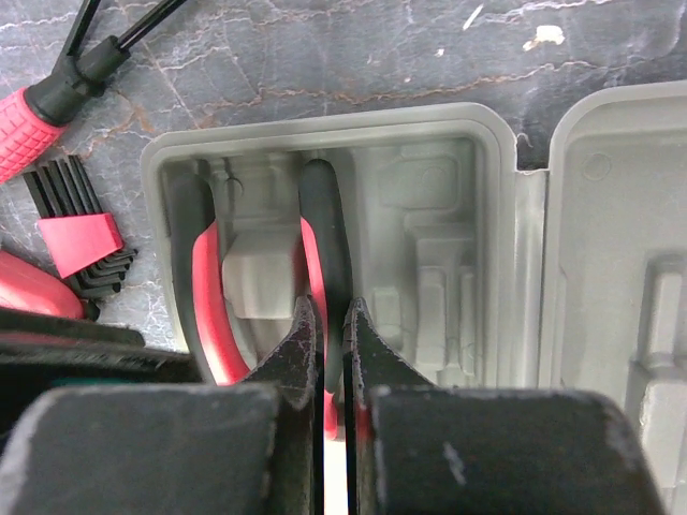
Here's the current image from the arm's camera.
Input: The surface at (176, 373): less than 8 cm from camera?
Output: No.
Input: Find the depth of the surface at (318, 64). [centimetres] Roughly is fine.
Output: Close to 14 cm.
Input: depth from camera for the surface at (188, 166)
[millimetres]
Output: It's roughly 145 mm from the lens.
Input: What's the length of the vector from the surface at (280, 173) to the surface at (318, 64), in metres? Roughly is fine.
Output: Close to 0.04 m.
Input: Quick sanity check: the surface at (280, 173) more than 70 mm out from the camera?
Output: Yes.
